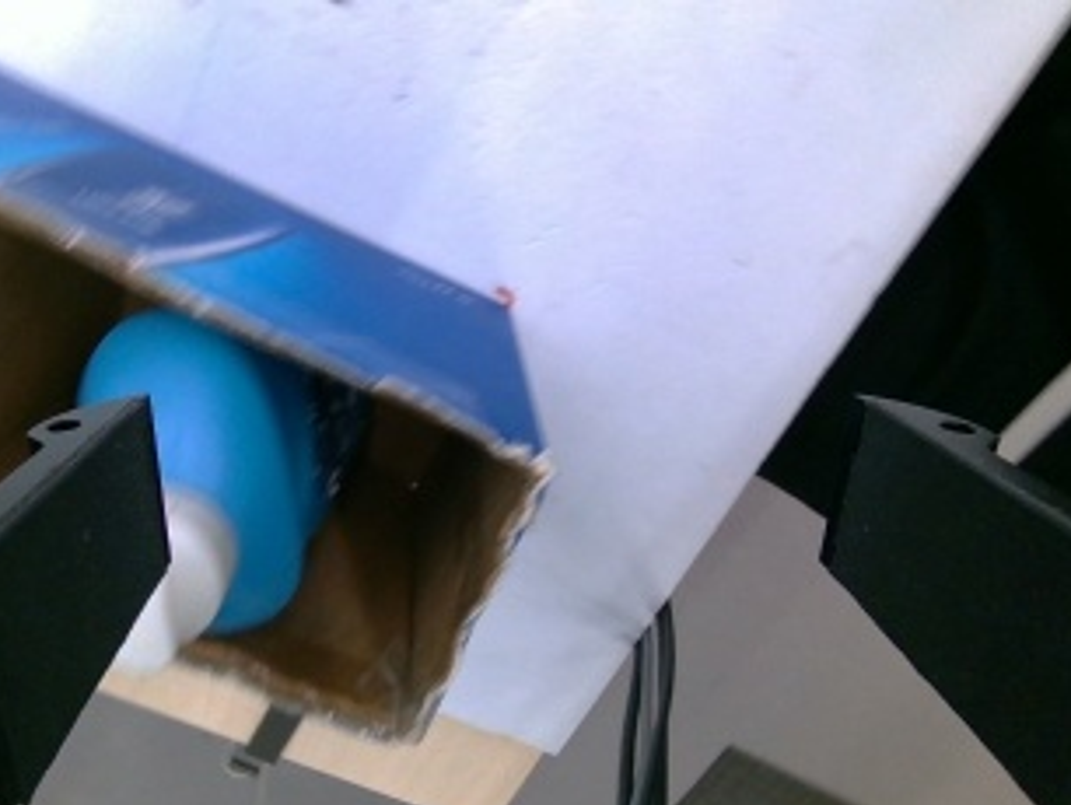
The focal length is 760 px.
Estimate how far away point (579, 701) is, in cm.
40.1
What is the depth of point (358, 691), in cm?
21.0
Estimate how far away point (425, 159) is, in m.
0.305
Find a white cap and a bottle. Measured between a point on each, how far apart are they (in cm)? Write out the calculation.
White cap: at (183, 603), depth: about 16.5 cm
Bottle: at (250, 463), depth: about 18.6 cm
Gap across the image: about 3.1 cm
Depth gap = 18.6 - 16.5 = 2.1 cm
Distance = sqrt(gap across the image^2 + depth gap^2) = sqrt(3.1^2 + 2.1^2) = 3.7 cm
